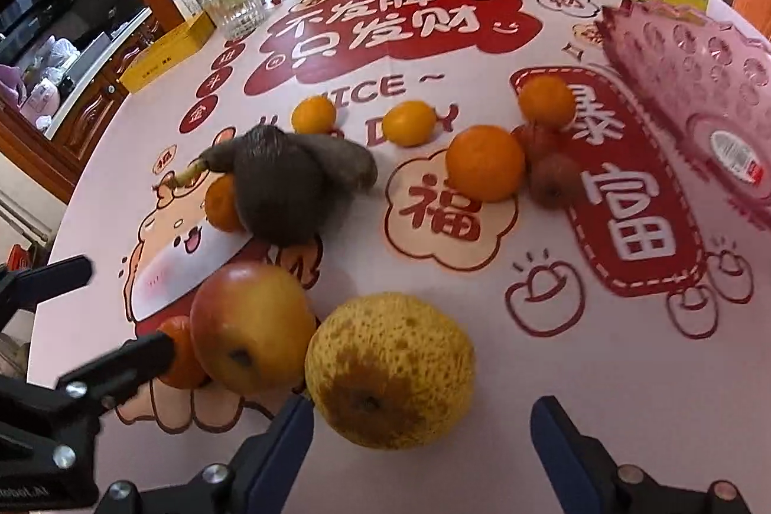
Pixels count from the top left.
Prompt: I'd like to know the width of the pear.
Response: approx. 6.6cm

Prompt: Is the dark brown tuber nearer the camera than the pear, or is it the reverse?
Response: the pear

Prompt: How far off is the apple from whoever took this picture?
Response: approx. 14.4cm

